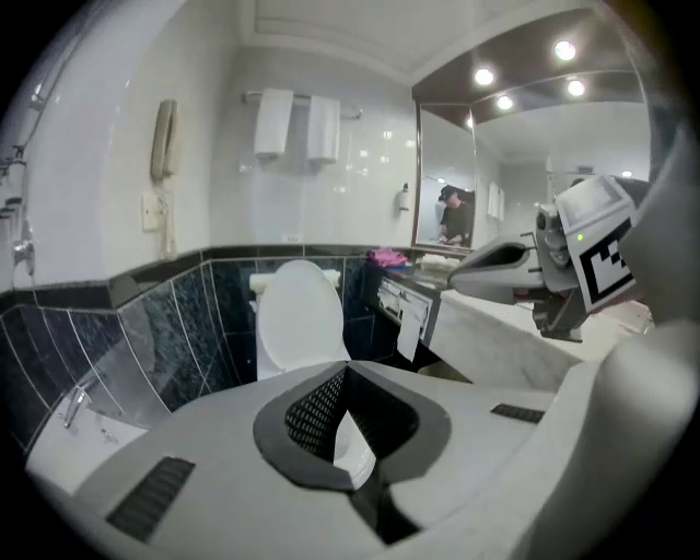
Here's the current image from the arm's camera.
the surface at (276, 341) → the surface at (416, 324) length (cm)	56.5
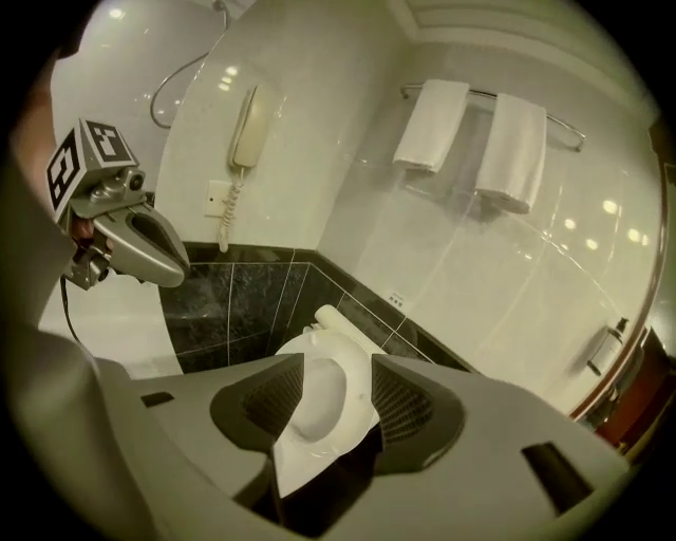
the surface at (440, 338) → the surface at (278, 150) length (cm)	72.1
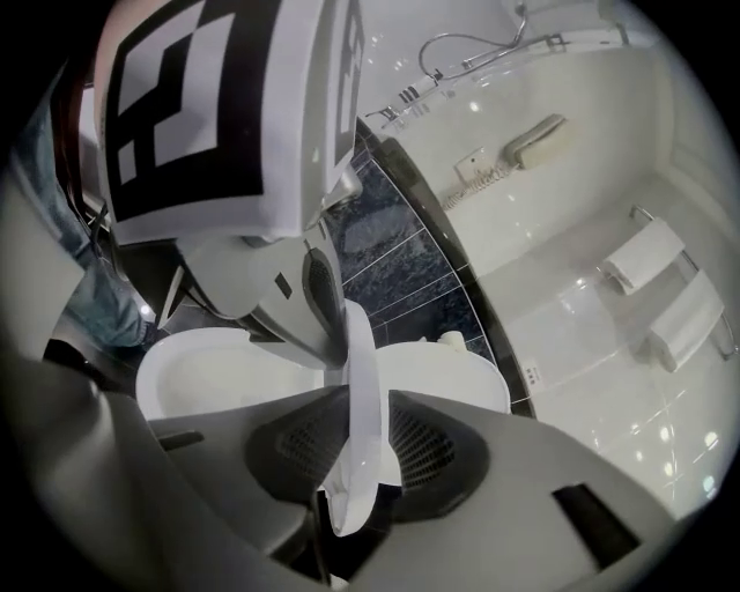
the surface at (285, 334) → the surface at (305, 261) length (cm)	4.7
